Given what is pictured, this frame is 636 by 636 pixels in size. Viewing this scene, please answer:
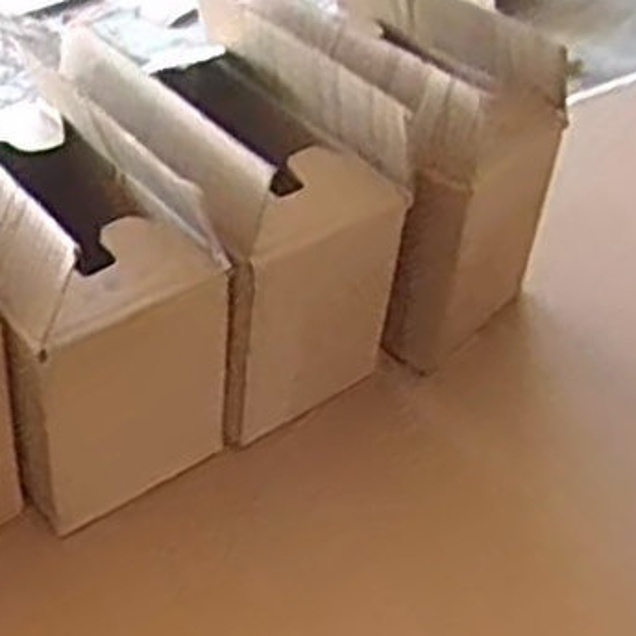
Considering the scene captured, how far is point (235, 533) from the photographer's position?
77.5 centimetres

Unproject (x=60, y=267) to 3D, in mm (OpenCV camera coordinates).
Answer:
(-138, -27, 619)

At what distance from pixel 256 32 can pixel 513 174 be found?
217 mm

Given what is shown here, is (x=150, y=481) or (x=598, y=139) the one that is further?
(x=598, y=139)

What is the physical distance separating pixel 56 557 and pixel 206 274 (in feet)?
0.701

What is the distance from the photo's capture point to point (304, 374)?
0.902 m

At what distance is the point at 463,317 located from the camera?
33.78 inches

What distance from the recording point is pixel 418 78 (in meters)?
0.761

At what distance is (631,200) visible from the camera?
1497 mm

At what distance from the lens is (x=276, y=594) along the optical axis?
0.776m

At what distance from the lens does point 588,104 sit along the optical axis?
1.529m

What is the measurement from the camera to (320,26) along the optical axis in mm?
804

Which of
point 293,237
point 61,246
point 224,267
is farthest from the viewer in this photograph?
point 293,237

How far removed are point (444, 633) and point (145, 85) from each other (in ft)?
1.317

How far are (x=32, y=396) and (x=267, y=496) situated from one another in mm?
191

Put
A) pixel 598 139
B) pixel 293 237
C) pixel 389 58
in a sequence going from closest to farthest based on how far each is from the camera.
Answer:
pixel 389 58 → pixel 293 237 → pixel 598 139

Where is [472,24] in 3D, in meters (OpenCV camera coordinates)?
(0.109, -0.210, 0.866)

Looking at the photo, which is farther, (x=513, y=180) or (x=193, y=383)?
(x=513, y=180)

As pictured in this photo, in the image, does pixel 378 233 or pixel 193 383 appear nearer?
pixel 193 383

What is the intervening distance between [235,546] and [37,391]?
19.7 centimetres

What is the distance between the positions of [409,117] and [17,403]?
30.0 centimetres

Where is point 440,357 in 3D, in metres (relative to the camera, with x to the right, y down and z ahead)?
(0.088, 0.029, 0.861)

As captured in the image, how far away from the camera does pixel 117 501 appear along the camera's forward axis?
73.4 centimetres
